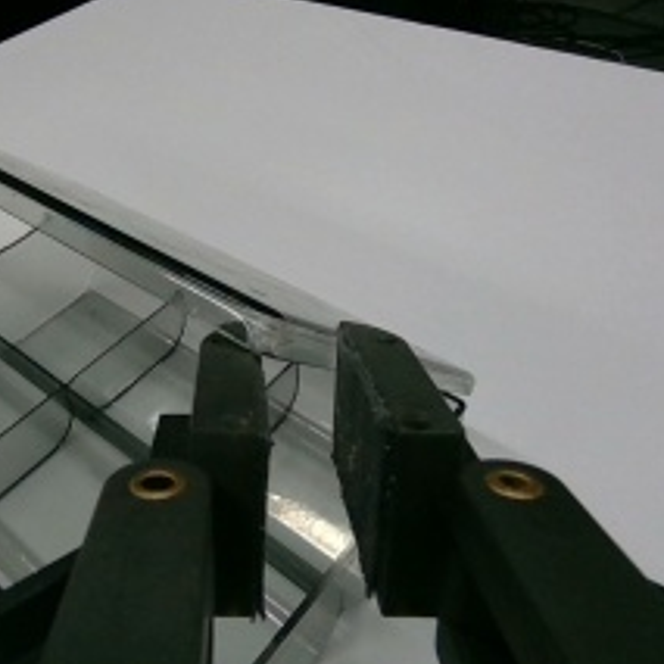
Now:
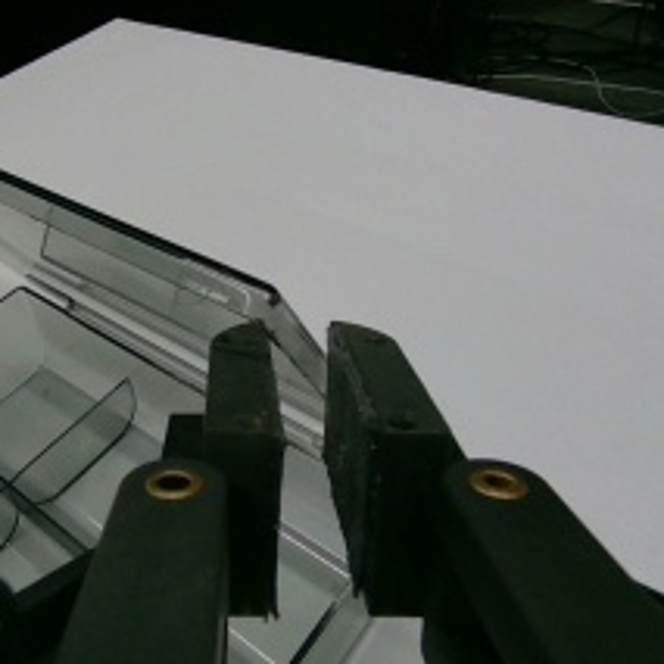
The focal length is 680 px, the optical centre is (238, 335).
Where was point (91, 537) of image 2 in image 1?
[142, 443]
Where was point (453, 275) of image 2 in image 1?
[496, 215]
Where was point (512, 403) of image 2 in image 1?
[555, 332]
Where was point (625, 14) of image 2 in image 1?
out of view
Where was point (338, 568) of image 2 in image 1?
hidden
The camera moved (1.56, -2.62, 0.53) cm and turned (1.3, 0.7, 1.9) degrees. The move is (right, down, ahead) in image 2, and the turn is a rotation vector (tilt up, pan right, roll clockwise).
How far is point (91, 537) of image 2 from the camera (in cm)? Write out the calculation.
In image 1: (142, 443)
Lens distortion: small
Corrected for the turn = (142, 443) rotated by (-1.3, -0.7, -1.9) degrees = (137, 462)
Shift in y = 462 − 537 = -75 px
Pixels from centre = 462 − 335 = 127 px
Depth = (focal length × move down − pixels from centre × move ahead) ÷ shift = (680 × (-2.62) − 127 × 0.53) ÷ (-75) = (-1781.6 − 67.31) ÷ (-75) = -1848.91 ÷ (-75) = 24.7 cm
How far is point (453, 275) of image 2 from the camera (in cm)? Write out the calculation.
In image 1: (496, 215)
Lens distortion: small
Corrected for the turn = (496, 215) rotated by (-1.3, -0.7, -1.9) degrees = (482, 223)
Shift in y = 223 − 275 = -52 px
Pixels from centre = 223 − 335 = -112 px
Depth = (focal length × move down − pixels from centre × move ahead) ÷ shift = (680 × (-2.62) − (-112) × 0.53) ÷ (-52) = (-1781.6 − (-59.36)) ÷ (-52) = -1722.24 ÷ (-52) = 33.1 cm
